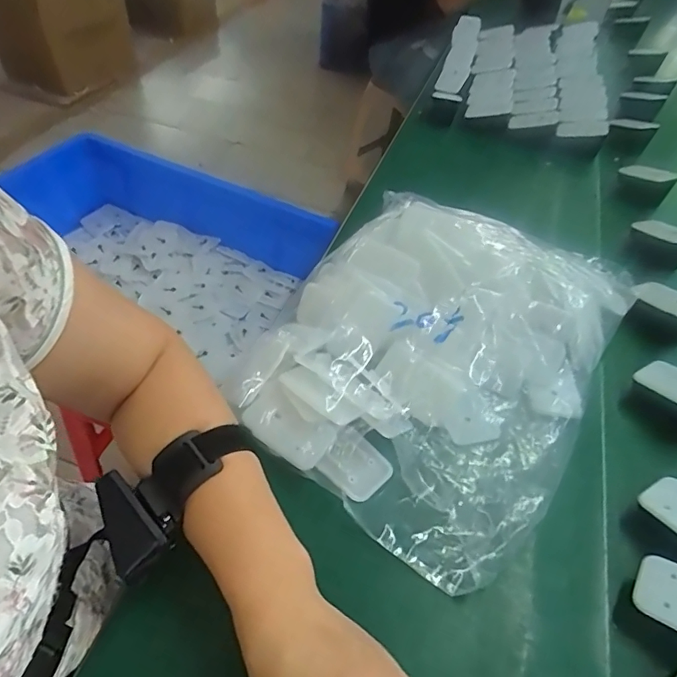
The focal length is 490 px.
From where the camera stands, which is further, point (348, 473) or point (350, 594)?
point (348, 473)

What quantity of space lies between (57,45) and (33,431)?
7.140 feet

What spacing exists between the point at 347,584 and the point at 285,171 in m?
1.882

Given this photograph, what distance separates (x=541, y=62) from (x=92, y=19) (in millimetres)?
1842

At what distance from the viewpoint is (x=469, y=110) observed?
74.3 cm

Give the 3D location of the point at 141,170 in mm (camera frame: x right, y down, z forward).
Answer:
(-340, -289, 851)

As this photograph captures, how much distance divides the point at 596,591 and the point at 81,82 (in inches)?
91.08

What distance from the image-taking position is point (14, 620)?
0.187 metres

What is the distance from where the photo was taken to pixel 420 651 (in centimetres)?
31.1

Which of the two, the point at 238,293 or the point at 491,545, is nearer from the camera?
the point at 491,545

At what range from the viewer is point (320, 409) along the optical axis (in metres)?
0.368

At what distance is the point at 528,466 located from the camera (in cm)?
38.5

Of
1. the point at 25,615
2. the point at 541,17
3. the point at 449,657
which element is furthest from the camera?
the point at 541,17

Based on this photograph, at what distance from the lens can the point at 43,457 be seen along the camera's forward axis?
20.5 centimetres

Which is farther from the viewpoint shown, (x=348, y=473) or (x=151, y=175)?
(x=151, y=175)

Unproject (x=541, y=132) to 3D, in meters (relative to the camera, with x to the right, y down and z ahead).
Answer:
(0.291, -0.295, 0.707)

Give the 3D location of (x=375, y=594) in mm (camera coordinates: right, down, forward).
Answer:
(25, 170, 329)

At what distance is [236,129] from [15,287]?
2056mm

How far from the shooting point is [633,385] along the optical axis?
43.0 centimetres

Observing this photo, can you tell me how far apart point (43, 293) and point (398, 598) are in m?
0.279

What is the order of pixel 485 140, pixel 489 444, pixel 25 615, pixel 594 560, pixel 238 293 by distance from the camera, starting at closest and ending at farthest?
1. pixel 25 615
2. pixel 594 560
3. pixel 489 444
4. pixel 485 140
5. pixel 238 293

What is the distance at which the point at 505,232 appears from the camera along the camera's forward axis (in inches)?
18.06

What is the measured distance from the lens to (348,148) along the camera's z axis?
1757 millimetres
